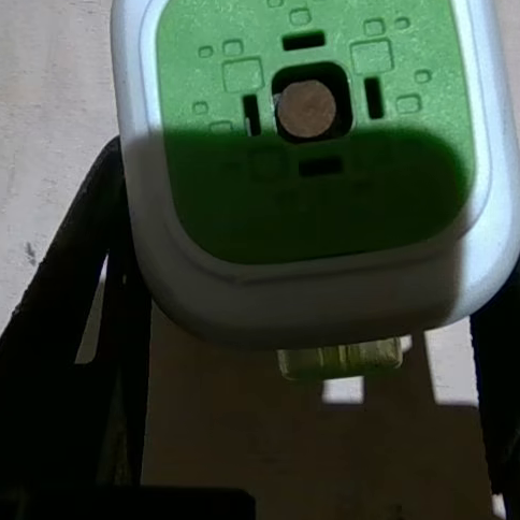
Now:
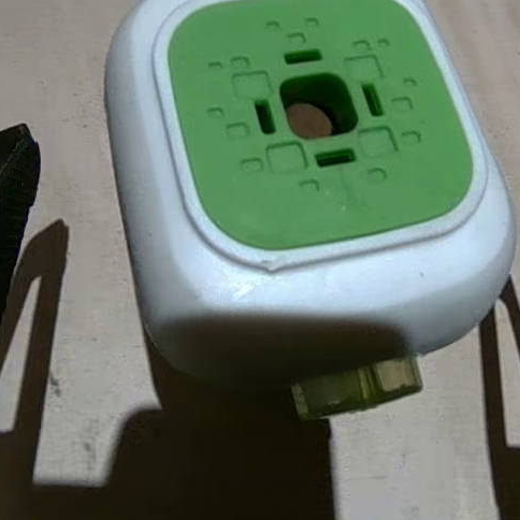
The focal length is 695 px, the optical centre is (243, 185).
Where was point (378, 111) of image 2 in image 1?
moved
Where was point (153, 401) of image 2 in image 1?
hidden
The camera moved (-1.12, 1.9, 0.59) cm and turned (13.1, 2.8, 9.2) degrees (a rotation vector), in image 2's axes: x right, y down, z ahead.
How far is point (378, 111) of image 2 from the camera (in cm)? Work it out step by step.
Match in image 1: it moved, so can't triangulate
Estimated depth ≈ 9.2 cm
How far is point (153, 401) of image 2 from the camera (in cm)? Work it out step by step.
Match in image 1: hidden, so can't triangulate
Estimated depth ≈ 15.1 cm
